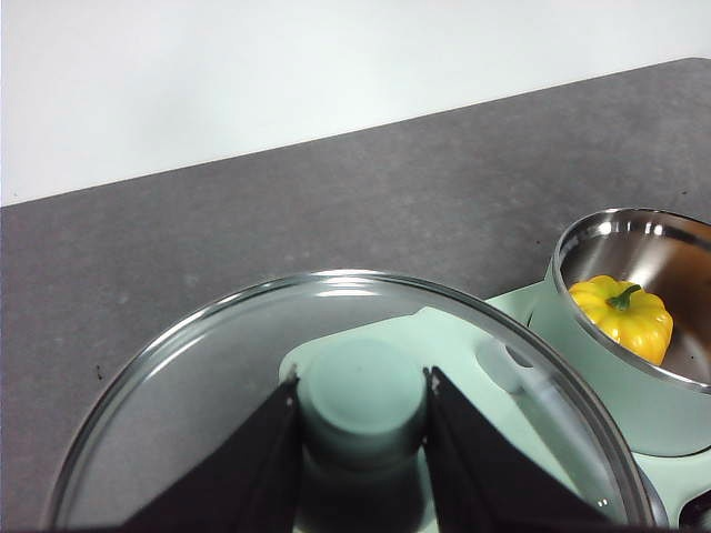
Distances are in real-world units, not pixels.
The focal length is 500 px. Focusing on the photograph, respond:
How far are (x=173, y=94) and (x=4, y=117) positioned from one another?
0.170 metres

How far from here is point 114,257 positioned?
21.03 inches

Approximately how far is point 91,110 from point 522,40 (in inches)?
22.83

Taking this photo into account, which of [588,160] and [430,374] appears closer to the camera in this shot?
[430,374]

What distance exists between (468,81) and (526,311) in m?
0.444

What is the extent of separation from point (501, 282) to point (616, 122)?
0.394m

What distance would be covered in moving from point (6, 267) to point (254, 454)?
1.843 feet

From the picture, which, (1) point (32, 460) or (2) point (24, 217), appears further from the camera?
(2) point (24, 217)

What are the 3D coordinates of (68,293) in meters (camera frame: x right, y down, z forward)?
(-0.290, 0.026, 0.498)

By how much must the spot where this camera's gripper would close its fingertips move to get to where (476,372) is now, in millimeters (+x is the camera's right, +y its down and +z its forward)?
(38, 7, 54)

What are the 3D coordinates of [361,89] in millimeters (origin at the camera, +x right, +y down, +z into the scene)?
(-3, -238, 677)

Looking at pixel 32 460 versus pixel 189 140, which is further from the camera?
pixel 189 140

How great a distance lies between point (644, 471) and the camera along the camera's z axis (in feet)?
1.091

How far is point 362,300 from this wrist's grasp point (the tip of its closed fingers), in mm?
72

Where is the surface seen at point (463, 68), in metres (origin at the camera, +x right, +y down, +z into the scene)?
(0.143, -0.285, 0.725)

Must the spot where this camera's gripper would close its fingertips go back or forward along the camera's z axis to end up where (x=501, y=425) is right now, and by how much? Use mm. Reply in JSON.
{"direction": "forward", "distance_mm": 43}

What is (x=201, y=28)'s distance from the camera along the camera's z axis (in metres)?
0.545

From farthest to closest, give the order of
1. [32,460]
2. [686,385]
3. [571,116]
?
[571,116], [32,460], [686,385]

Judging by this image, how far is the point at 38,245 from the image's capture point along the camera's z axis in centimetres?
54.4

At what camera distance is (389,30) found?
635 millimetres

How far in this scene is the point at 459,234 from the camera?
57.3 centimetres

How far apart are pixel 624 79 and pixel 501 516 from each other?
3.095ft

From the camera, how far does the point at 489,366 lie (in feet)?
0.585

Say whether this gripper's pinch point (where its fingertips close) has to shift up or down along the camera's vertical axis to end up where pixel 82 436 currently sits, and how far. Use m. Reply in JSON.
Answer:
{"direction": "down", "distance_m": 0.019}

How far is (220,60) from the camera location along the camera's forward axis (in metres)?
0.575

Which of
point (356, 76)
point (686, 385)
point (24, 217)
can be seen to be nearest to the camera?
point (686, 385)

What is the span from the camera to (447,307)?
0.626 feet
